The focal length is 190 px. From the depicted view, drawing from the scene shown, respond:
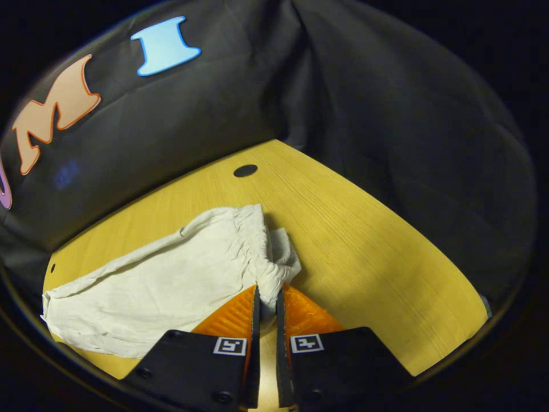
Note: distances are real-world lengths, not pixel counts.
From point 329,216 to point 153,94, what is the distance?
0.52 meters

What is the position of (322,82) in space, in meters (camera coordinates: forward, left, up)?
(0.478, -0.168, 0.473)

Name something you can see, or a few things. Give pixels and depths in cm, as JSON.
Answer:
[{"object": "gathered waist", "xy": [255, 246], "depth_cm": 16.9}]

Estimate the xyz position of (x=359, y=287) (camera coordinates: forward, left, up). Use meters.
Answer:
(0.152, -0.086, -0.090)

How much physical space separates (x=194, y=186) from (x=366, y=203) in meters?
0.35

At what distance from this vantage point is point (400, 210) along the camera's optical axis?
1.460 ft

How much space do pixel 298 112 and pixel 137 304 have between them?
0.67m

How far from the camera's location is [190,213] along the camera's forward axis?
30.5cm

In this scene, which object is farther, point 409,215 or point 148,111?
point 409,215

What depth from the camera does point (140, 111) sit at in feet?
1.07

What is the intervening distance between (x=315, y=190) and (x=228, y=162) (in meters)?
0.27

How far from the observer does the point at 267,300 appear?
0.11 m

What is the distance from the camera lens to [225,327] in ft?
0.25

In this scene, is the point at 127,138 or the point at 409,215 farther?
the point at 409,215

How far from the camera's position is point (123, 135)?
0.33 meters

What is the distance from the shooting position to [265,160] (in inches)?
16.58

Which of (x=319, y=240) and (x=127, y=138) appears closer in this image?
(x=319, y=240)

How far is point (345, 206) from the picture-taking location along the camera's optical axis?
0.817 feet
